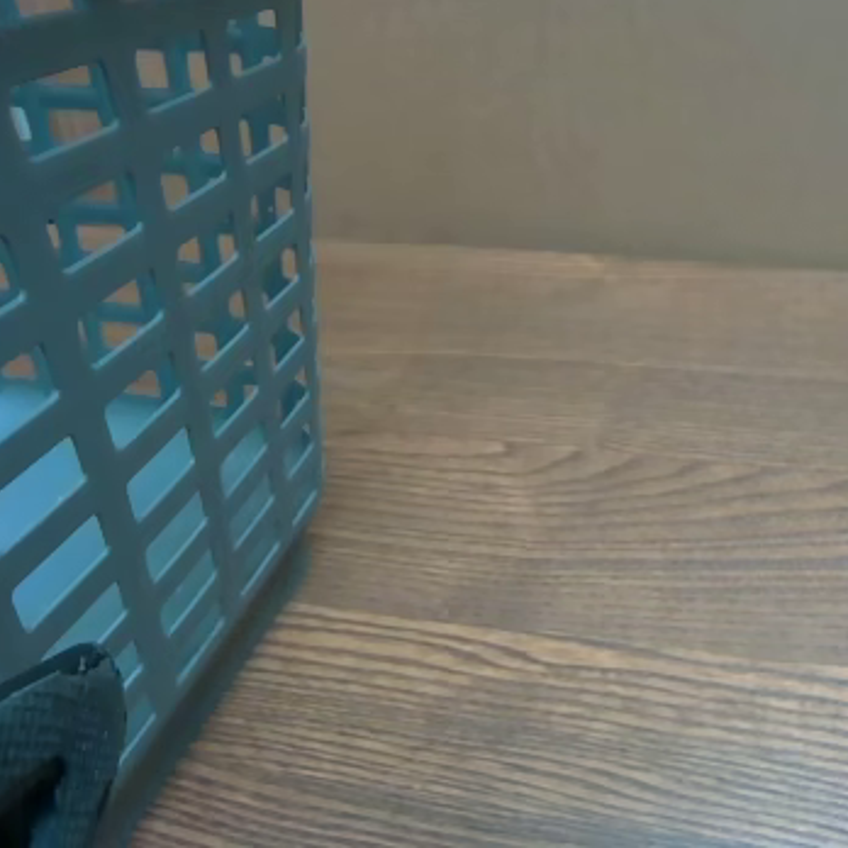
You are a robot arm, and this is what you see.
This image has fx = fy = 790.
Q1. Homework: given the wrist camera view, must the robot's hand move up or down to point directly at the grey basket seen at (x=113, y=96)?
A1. up

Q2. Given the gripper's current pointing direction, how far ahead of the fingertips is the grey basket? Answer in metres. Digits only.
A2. 0.095

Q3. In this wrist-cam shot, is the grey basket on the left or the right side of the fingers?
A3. left

